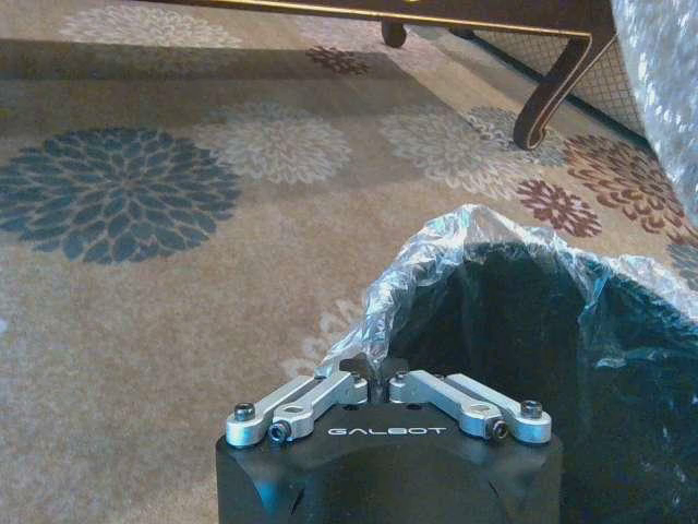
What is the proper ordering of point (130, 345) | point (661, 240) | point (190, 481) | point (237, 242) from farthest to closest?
point (661, 240), point (237, 242), point (130, 345), point (190, 481)

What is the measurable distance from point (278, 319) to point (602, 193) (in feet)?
3.213

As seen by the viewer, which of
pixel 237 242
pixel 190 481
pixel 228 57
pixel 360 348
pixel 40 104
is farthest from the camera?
pixel 228 57

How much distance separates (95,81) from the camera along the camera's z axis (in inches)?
37.08

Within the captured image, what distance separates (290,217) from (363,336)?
1.976ft

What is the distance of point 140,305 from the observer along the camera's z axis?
0.575m

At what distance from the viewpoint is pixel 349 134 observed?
1040 mm

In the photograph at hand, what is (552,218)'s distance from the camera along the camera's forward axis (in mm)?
988

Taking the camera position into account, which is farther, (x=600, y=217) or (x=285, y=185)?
(x=600, y=217)

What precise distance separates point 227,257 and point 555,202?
80.2cm

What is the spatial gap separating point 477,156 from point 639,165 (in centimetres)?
62.6

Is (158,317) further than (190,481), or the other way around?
(158,317)

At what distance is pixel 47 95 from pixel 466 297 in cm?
98.5

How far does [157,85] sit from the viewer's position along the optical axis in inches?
39.02

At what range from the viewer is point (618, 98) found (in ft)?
4.756

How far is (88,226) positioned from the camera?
648 millimetres

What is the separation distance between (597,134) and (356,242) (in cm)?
115.5

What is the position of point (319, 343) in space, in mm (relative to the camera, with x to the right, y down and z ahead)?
(-45, 105, 601)

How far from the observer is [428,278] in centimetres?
23.2

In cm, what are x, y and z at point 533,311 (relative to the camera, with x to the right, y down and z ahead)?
(10.8, 2.6, 25.3)

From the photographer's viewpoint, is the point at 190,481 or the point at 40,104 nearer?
the point at 190,481

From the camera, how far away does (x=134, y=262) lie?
2.043 ft

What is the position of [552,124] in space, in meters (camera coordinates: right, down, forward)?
(0.665, -0.472, 1.415)
